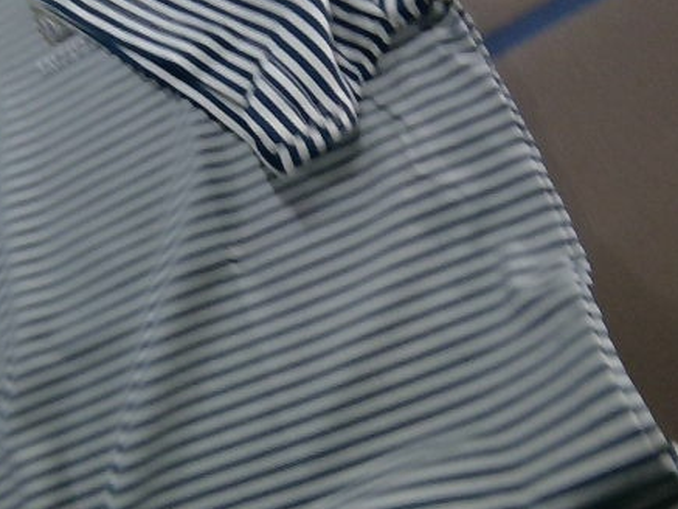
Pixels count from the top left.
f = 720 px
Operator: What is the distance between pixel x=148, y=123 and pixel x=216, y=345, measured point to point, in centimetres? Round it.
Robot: Approx. 9cm.
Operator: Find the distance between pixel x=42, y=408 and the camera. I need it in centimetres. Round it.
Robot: Approx. 27cm.
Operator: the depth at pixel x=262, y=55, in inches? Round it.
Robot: Approx. 11in.
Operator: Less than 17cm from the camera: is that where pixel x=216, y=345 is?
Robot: No.
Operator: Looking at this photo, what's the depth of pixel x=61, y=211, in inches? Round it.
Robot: Approx. 11in.
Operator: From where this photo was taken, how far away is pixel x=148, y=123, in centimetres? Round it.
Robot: Approx. 28cm.
